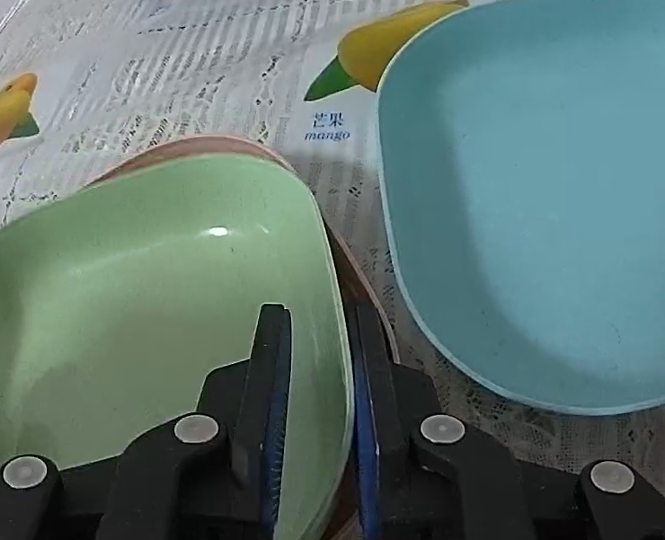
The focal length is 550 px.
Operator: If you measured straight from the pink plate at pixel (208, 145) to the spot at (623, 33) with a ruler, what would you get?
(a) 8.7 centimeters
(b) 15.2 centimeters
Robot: b
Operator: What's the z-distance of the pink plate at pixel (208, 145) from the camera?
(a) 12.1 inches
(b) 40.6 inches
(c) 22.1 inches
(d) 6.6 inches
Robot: d
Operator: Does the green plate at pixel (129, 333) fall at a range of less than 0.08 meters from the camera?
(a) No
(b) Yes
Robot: a
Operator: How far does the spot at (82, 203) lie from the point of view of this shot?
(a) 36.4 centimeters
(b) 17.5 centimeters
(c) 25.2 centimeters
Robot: b
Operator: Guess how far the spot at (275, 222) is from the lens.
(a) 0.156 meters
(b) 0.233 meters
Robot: a
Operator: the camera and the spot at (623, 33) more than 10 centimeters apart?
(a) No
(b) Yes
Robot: b
